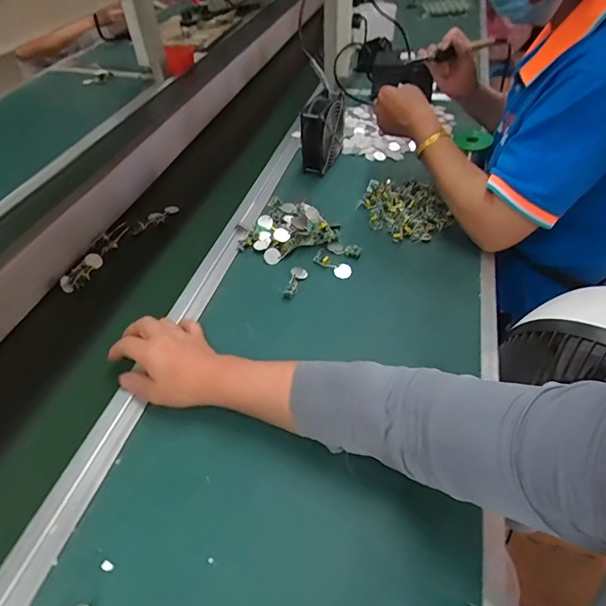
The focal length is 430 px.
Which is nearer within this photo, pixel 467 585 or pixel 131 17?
pixel 467 585

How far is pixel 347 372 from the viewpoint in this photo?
0.418m

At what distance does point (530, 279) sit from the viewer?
71.4 centimetres

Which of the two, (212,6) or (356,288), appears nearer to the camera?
(356,288)

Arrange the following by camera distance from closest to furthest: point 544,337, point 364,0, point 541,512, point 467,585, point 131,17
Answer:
point 541,512, point 467,585, point 544,337, point 364,0, point 131,17

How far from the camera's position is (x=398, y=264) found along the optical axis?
2.119 feet

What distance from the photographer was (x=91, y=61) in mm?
1362

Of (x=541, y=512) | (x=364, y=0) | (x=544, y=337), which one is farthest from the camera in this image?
(x=364, y=0)

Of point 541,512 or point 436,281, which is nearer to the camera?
point 541,512

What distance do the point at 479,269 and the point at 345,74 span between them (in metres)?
0.695

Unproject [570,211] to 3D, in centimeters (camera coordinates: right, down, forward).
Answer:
(37.1, -12.6, 59.5)

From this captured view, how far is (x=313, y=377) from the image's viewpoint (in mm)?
425

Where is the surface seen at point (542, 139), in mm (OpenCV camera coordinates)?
(291, -199, 521)

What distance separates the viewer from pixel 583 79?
0.458 metres

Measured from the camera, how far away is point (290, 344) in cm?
57.0

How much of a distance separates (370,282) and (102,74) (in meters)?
1.106

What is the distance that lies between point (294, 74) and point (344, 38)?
166mm

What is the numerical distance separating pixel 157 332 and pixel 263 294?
0.535 ft

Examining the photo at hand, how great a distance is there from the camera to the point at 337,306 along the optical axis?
23.76 inches

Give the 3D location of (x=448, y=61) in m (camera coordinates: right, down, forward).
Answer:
(0.256, -0.426, 0.757)

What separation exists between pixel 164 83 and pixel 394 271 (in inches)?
38.57

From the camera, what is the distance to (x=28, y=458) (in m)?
0.472

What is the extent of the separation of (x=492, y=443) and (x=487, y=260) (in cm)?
39.4
